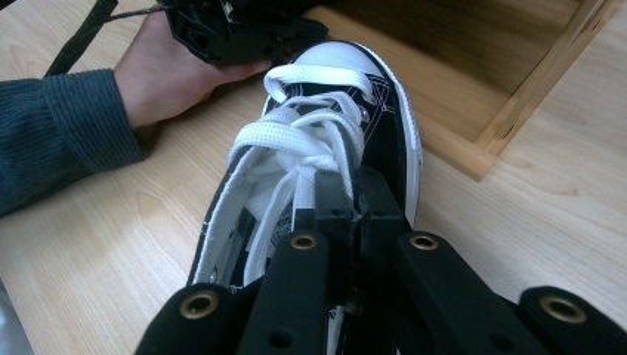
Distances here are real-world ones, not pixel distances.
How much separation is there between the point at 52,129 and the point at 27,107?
0.020 m

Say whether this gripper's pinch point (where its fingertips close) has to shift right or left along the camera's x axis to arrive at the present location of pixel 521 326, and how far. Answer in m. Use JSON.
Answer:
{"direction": "right", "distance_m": 0.024}

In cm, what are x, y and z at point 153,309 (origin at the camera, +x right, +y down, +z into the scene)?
(-11.8, 9.9, 23.7)

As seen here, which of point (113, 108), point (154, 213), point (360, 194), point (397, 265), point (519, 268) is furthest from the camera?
point (154, 213)

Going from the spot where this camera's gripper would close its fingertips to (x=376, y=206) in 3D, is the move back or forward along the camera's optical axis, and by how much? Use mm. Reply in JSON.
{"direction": "back", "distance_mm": 29}

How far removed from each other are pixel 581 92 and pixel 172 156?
0.353 m

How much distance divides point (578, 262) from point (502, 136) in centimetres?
9.7

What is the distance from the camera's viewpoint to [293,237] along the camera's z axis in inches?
2.96

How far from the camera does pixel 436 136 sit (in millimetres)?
252

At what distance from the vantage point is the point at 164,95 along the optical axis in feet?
0.824

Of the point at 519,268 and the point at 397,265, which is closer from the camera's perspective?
the point at 397,265

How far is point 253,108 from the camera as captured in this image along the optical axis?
1.001 feet

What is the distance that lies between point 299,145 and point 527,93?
17.0cm

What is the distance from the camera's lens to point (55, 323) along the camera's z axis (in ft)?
0.804

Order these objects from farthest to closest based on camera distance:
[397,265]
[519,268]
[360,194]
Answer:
1. [519,268]
2. [360,194]
3. [397,265]

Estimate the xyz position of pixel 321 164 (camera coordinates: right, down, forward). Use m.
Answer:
(0.003, -0.004, 0.117)

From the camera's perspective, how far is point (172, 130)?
1.016ft

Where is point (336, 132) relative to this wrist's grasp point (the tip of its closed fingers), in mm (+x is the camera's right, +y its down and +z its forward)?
(0, -22, 3)

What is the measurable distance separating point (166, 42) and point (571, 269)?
327mm

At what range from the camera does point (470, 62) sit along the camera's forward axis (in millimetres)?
282

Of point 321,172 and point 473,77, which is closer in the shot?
point 321,172

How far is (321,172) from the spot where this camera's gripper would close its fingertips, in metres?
0.010

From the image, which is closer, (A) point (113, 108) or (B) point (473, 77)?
(A) point (113, 108)

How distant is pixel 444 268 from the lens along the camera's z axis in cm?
6.4

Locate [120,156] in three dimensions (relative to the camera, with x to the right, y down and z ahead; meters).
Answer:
(-0.166, -0.018, 0.275)

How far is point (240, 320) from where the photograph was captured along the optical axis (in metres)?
0.059

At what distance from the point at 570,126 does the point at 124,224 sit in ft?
1.213
